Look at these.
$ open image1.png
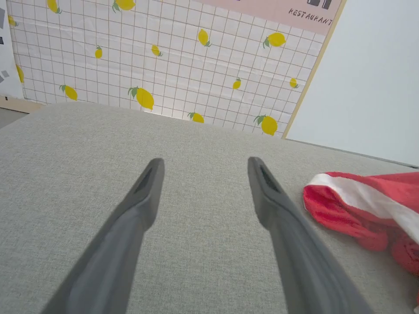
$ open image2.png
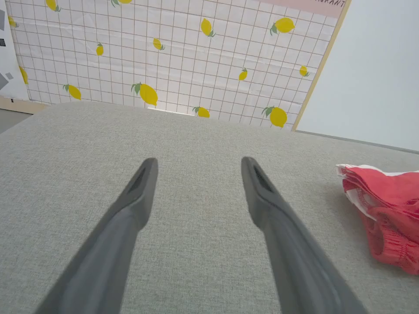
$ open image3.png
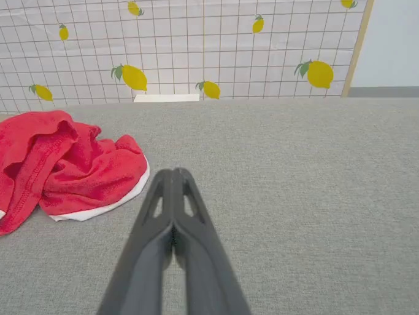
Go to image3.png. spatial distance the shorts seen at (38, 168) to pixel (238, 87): 81.1 cm.
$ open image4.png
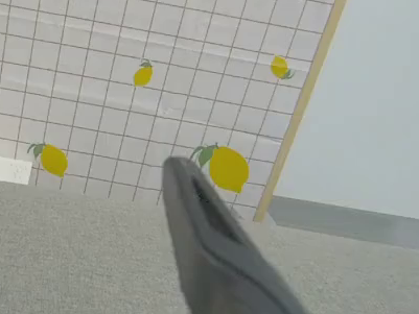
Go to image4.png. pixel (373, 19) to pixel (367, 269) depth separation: 62.9 cm.
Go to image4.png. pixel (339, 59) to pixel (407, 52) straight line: 13.4 cm.
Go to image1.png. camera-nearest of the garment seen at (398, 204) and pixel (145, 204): Pixel (145, 204).
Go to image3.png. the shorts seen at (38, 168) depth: 27.3 cm.
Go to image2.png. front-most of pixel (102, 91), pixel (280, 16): Pixel (280, 16).
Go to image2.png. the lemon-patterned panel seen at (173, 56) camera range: 82.5 cm.
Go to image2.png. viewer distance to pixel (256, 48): 81.7 cm.
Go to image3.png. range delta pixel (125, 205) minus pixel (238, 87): -70.6 cm.
